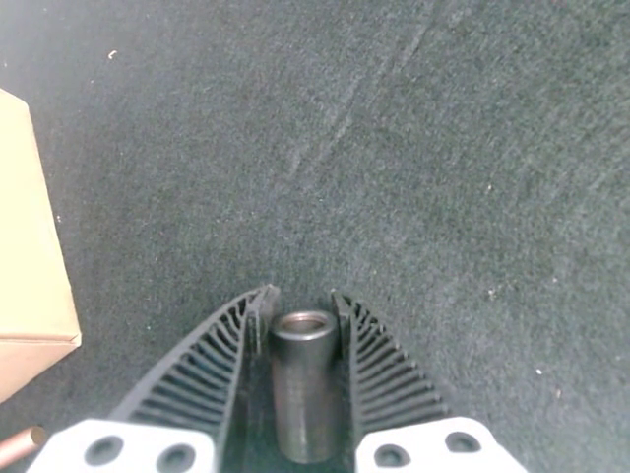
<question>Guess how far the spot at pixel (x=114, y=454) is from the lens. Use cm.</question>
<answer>Maybe 7.5 centimetres.</answer>
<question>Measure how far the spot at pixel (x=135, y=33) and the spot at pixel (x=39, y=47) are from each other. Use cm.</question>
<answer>Straight line: 8.2 centimetres.</answer>
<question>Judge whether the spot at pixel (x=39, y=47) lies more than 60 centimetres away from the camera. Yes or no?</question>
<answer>no</answer>
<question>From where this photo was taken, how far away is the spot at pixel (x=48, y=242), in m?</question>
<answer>The camera is 0.207 metres from the spot at pixel (x=48, y=242).</answer>
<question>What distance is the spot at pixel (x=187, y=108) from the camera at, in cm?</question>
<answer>Depth: 20.3 centimetres.</answer>
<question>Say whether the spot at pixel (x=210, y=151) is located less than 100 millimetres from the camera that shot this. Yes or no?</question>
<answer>no</answer>
